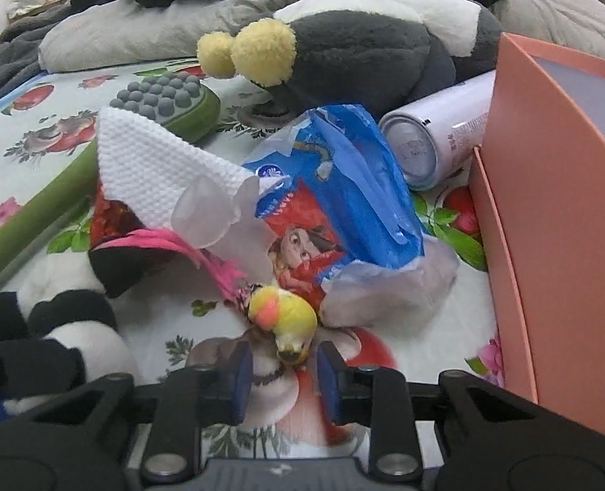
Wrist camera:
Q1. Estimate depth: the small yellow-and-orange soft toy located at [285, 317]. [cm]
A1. 17.5 cm

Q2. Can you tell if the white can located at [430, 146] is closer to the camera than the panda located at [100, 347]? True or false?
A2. false

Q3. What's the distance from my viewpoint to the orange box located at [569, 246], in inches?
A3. 5.0 in

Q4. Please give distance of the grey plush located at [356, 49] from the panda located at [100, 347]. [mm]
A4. 240 mm

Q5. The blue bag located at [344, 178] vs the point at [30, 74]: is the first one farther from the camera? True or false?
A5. false

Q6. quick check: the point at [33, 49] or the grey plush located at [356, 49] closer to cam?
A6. the grey plush located at [356, 49]

